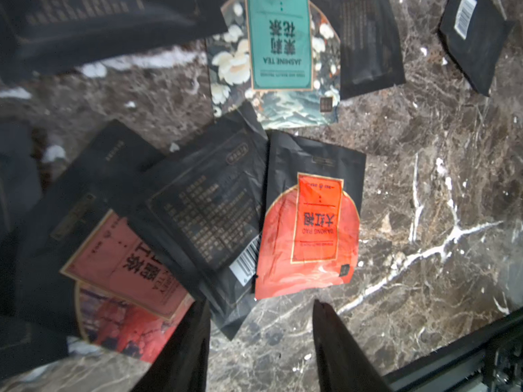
### how much the gripper must go left-right, up-down and front-back for touching the barcoded black sachet located at (195, 217) in cm?
left by 3.4cm, then up by 2.7cm, then forward by 2.7cm

